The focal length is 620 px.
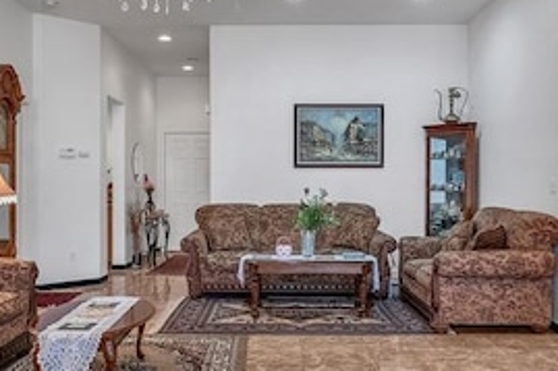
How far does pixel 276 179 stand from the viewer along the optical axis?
23.5 ft

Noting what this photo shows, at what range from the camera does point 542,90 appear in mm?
5210

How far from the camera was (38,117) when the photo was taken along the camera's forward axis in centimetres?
670

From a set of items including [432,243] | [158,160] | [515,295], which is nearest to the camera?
[515,295]

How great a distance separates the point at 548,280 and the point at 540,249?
26 centimetres

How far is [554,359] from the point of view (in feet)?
13.9

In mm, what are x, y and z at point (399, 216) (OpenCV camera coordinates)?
(1377, 356, 7195)

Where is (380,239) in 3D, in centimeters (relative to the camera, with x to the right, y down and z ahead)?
(100, 53, 621)

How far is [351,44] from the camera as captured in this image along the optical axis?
7.21 metres

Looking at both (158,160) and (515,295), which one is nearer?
(515,295)

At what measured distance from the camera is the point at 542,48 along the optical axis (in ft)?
17.1

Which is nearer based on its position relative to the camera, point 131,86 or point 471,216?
point 471,216

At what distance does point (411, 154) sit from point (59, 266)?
13.6ft

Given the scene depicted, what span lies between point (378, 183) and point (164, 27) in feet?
10.2

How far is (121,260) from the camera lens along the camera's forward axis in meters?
8.32

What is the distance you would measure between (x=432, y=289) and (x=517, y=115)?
1908mm

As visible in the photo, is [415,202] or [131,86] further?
[131,86]

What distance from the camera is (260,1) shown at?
20.3 feet

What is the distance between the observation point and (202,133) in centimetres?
1041

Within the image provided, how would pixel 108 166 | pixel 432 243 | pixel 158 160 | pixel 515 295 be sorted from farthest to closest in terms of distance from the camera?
pixel 158 160, pixel 108 166, pixel 432 243, pixel 515 295

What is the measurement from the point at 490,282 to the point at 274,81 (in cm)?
339

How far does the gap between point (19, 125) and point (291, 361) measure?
4005mm

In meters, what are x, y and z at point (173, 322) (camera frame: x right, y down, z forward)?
(-0.89, 1.14, 5.16)
